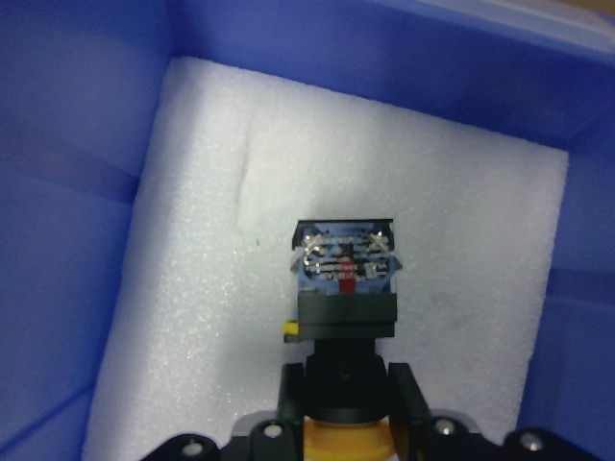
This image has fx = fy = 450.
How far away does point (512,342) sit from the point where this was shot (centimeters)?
18.4 centimeters
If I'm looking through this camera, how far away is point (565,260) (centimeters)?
17.9 centimeters
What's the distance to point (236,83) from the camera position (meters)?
0.183 meters
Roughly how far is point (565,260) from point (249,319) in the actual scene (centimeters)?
12.9 centimeters
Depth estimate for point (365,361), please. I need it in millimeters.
141 millimeters
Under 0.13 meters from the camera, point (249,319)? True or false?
false
